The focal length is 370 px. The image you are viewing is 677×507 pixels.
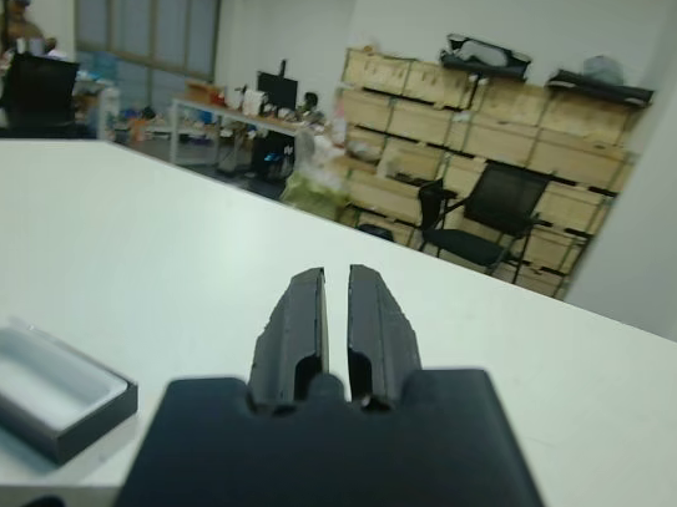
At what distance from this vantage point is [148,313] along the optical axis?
1.021 feet

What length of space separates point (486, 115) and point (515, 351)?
253.4cm

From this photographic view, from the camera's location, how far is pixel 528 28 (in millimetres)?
2700

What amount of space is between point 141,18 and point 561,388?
524.1 cm

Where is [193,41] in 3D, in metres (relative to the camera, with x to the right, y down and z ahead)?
(-1.773, -2.584, 4.789)

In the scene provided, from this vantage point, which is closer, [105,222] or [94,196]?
[105,222]

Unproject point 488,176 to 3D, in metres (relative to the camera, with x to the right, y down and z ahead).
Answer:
(0.914, -0.468, 2.324)

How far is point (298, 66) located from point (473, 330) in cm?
441.1

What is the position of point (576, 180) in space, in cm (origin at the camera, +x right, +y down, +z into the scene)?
(147.2, -45.1, 234.6)

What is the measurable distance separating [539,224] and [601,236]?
14.58 inches

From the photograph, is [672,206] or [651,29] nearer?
[672,206]

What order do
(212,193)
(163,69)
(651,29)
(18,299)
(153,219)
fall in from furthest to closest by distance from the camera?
(163,69) > (651,29) > (212,193) > (153,219) > (18,299)

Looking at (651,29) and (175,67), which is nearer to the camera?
(651,29)

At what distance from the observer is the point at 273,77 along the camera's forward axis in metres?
3.62

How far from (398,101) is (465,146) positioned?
1.948ft

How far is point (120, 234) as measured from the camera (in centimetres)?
44.2

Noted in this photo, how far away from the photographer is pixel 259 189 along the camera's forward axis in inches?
134.50

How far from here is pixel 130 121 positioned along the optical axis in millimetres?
3799

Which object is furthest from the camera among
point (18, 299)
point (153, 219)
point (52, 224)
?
point (153, 219)

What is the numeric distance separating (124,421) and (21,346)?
0.271 ft

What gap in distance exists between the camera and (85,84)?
10.842ft

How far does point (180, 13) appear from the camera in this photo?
4.56 meters

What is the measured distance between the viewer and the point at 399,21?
3.04 meters
